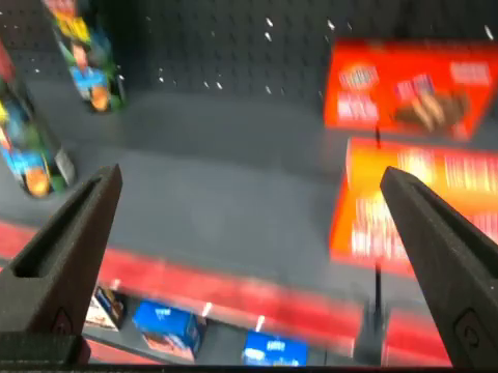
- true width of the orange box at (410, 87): 4.3 in.
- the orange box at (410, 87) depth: 15.9 in.
